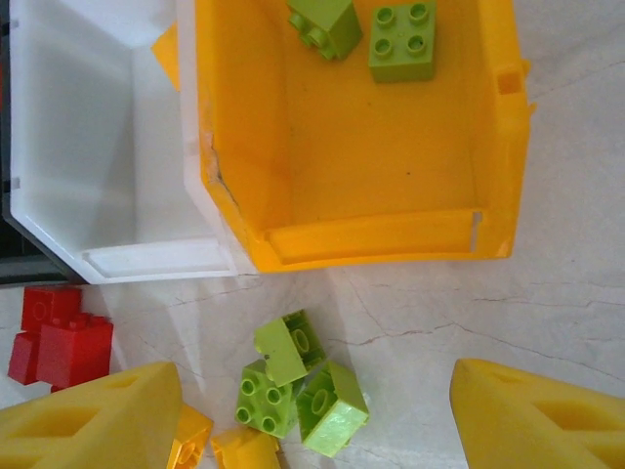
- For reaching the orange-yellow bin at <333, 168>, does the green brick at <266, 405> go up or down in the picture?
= up
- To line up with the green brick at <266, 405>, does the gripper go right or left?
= left
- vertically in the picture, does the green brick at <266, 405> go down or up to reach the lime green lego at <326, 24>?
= up
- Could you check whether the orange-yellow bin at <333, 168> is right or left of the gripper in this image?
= right
